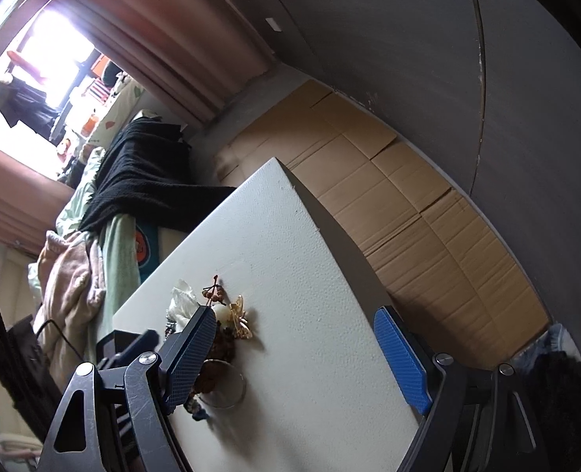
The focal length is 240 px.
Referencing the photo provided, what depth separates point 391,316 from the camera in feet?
0.319

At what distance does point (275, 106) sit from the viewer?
1111 mm

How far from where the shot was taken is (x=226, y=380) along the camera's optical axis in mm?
191

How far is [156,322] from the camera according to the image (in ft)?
0.906

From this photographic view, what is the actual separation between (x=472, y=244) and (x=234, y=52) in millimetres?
1450

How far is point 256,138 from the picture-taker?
3.520 ft

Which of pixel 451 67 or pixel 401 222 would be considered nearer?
pixel 451 67

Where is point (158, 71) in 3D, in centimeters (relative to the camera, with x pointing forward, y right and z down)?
(95.4, -72.1, -90.9)

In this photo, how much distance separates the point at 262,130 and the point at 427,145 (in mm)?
764

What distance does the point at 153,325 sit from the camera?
0.917 feet

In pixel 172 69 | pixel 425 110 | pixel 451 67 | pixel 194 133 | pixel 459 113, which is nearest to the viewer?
pixel 451 67

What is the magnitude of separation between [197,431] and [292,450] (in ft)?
0.396

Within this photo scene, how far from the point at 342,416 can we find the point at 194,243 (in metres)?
0.245

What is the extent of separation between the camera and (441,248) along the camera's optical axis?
50.9cm

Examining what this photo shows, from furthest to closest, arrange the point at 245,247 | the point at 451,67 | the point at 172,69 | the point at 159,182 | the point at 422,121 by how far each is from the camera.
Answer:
the point at 172,69 → the point at 159,182 → the point at 422,121 → the point at 451,67 → the point at 245,247

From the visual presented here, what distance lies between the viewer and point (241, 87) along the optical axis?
1290 millimetres

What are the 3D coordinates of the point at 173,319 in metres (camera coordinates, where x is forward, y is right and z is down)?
(0.217, -0.119, 0.084)

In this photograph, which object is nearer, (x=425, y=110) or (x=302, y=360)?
(x=302, y=360)

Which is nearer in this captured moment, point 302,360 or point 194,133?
point 302,360

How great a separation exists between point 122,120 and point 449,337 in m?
1.891

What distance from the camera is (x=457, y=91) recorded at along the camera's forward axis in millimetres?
299

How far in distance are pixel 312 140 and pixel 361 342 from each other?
84.9 centimetres

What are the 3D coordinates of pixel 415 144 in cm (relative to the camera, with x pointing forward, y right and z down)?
(62.9, 37.6, -28.2)
